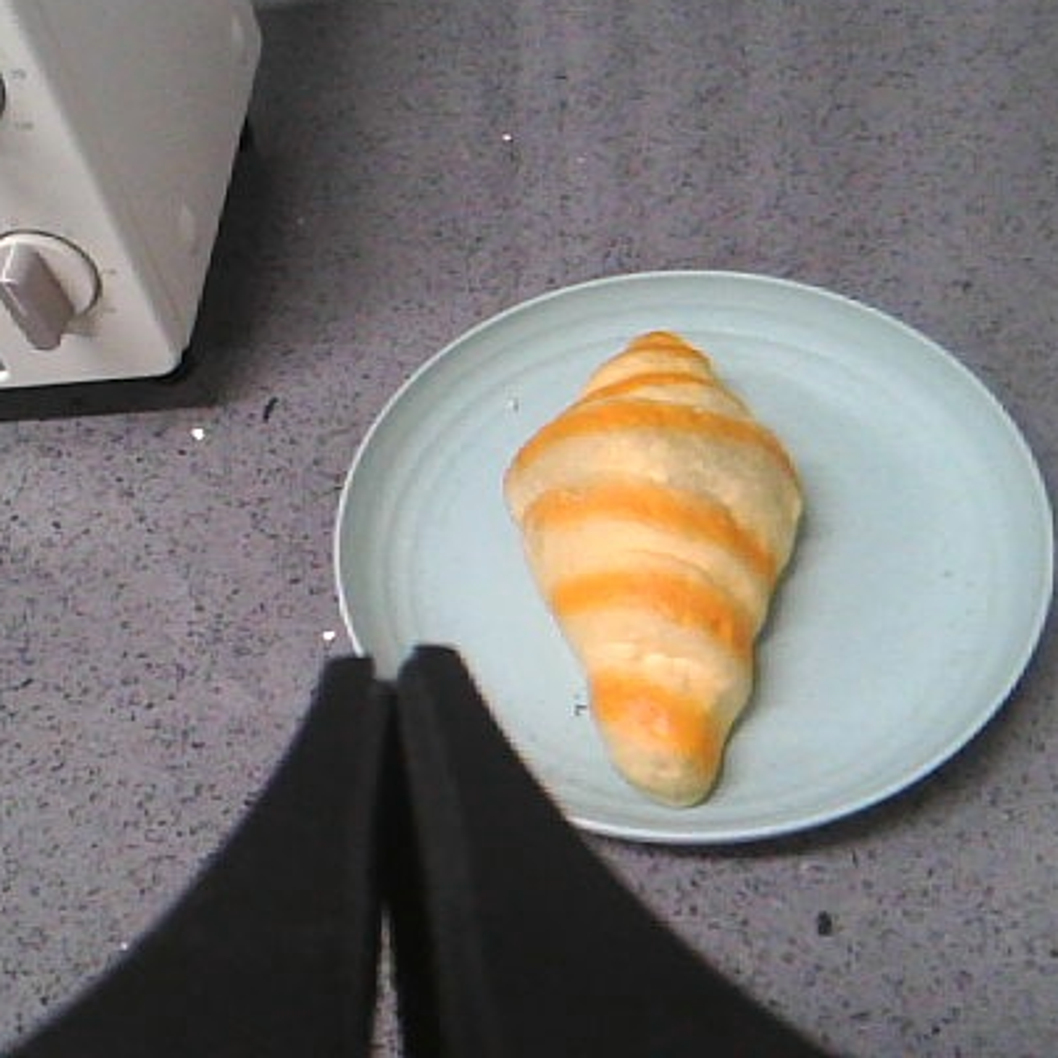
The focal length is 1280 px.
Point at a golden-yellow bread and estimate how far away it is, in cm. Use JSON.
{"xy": [651, 498], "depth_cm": 35.2}
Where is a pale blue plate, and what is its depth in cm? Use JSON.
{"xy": [898, 643], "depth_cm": 35.7}
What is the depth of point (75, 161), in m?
0.385
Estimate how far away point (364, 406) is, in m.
0.462
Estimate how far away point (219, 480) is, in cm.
45.1
